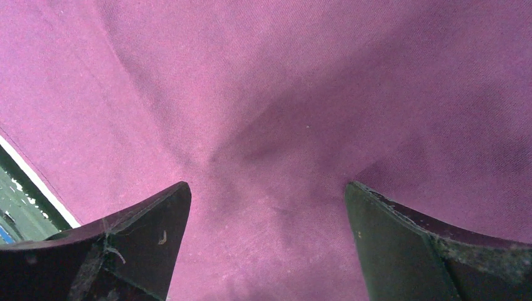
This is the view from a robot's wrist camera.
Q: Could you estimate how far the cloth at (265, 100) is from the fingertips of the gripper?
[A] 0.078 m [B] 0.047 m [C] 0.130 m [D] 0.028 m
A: B
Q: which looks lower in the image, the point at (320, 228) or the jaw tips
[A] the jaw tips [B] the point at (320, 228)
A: B
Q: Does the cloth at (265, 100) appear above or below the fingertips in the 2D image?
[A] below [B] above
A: B
